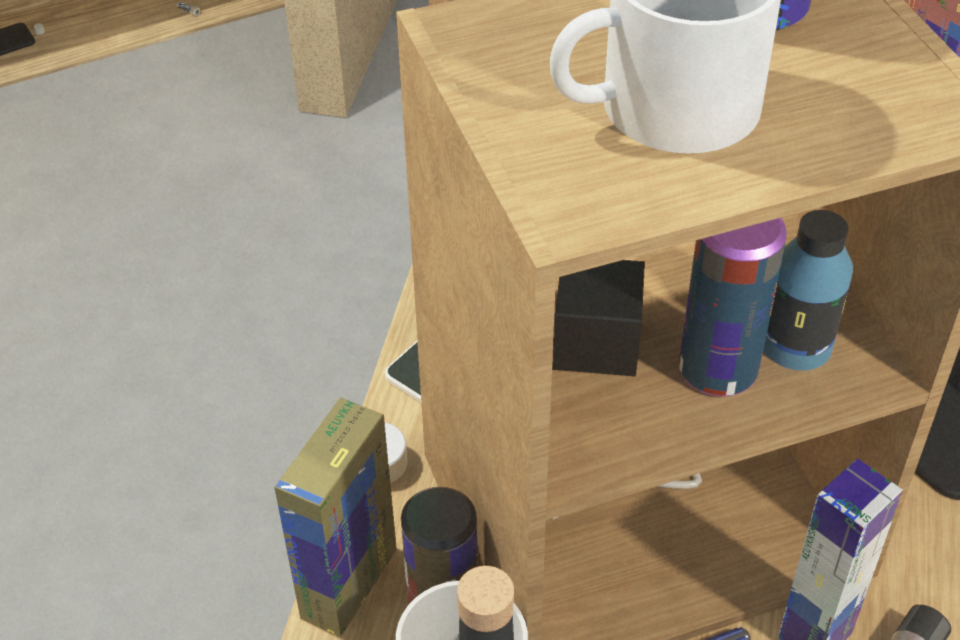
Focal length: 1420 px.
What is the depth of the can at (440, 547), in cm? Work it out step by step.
Actual size ≈ 6.7 cm
Edge pixels: (435, 487), (444, 582)
Apparent size = √((444 - 435)² + (582 - 487)²) = 95 px
Depth = focal length · actual size / apparent size = 1420 · 6.7 / 95 = 100.1 cm
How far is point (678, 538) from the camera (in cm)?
111.9
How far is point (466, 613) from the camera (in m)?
0.749
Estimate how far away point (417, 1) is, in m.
2.774
